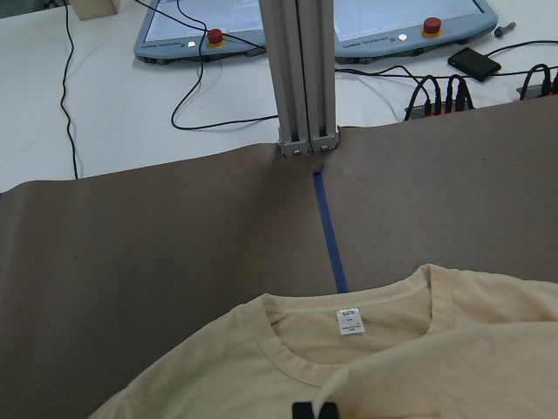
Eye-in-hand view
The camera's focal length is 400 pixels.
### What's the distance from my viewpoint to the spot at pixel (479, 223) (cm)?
40.5 cm

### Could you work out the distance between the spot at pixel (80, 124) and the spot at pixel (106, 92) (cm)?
8.6 cm

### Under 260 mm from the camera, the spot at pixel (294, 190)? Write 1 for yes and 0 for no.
0

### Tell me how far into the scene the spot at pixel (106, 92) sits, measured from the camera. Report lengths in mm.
774 mm

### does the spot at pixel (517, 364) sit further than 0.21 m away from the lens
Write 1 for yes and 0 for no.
1

